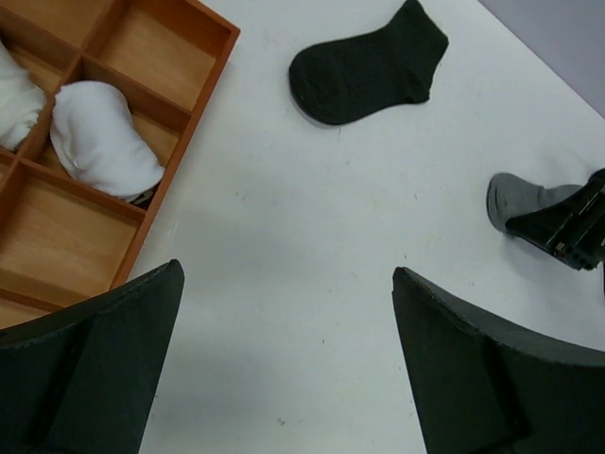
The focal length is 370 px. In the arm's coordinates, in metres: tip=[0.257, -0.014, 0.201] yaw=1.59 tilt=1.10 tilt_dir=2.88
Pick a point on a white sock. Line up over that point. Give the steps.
White sock: at (101, 151)
Where the gripper would land: (186, 278)
Offset right in the picture ≈ -0.072 m
Offset up in the picture ≈ 0.081 m
Picture right, in the arm's axes = (cos(yaw), sin(yaw)) = (cos(1.59), sin(1.59)) = (-0.019, 1.000)
Picture up, in the arm's axes = (-sin(yaw), cos(yaw)) = (-1.000, -0.019)
Move = offset right × picture right + offset up × picture up = -0.072 × (-0.019, 1.000) + 0.081 × (-1.000, -0.019) = (-0.080, -0.074) m
Target = tip + move = (0.257, -0.014) + (-0.080, -0.074) = (0.177, -0.088) m
Distance to move = √((-0.080)² + (-0.074)²) = 0.109 m
Lined up already (within 0.02 m)? 0.109 ≥ 0.02, so no
